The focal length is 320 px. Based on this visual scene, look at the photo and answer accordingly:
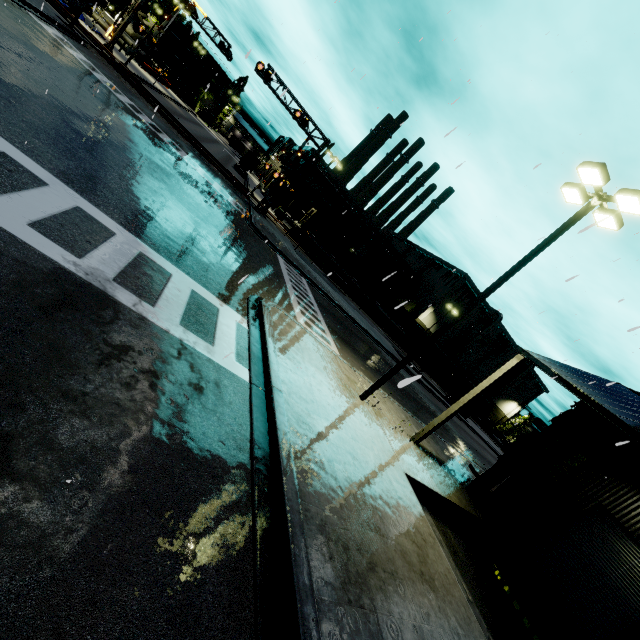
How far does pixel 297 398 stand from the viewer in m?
7.53

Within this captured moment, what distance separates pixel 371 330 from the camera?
30891mm

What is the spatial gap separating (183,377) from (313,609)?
3672mm

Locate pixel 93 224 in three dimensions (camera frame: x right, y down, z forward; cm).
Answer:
(-472, -199, 667)

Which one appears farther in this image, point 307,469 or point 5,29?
point 5,29

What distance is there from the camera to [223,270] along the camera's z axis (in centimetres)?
1093

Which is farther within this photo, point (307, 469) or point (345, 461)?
point (345, 461)

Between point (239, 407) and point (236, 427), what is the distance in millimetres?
530

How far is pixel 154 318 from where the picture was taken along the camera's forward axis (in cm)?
595

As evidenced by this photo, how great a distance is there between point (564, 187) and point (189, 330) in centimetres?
1215

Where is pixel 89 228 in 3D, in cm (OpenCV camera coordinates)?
(-464, -184, 645)

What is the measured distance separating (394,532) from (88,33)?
4009cm

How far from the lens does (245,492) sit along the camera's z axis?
4625 millimetres

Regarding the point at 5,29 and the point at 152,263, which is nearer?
the point at 152,263

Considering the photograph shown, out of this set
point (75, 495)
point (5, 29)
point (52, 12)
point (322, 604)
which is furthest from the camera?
point (52, 12)

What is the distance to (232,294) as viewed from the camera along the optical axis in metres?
9.95

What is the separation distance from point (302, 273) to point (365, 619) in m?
20.9

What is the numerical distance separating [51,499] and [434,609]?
20.7 ft

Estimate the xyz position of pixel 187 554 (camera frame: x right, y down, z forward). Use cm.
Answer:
(-141, 249, 340)

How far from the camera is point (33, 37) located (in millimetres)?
13734

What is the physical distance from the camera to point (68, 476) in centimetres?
308

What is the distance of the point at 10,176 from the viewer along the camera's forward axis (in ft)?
18.7

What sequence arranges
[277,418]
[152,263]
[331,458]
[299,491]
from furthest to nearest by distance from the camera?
1. [152,263]
2. [331,458]
3. [277,418]
4. [299,491]
